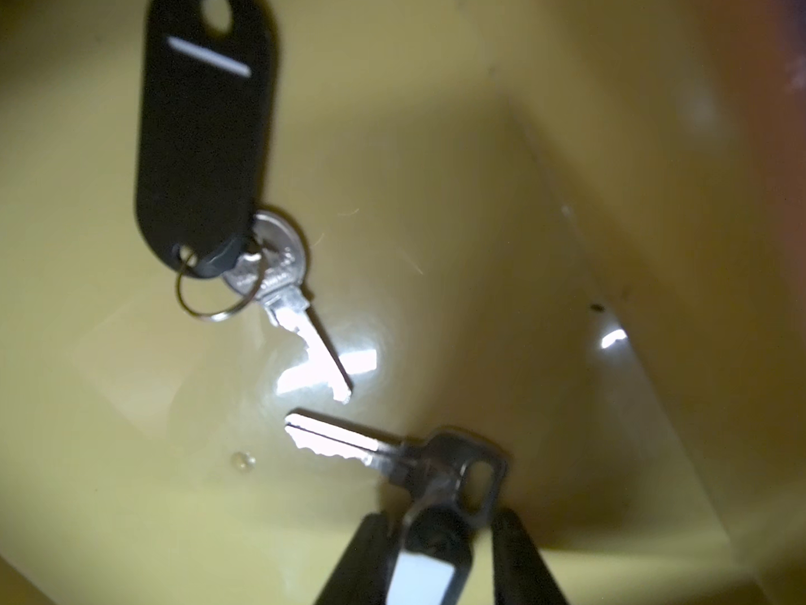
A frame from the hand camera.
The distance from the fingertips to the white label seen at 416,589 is 0.6 inches.
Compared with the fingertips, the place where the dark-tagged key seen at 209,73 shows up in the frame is higher.
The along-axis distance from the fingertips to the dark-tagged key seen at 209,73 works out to 0.5 inches.
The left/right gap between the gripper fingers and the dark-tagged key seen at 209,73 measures 1.5 inches to the left.
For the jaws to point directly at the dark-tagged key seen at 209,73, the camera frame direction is up.
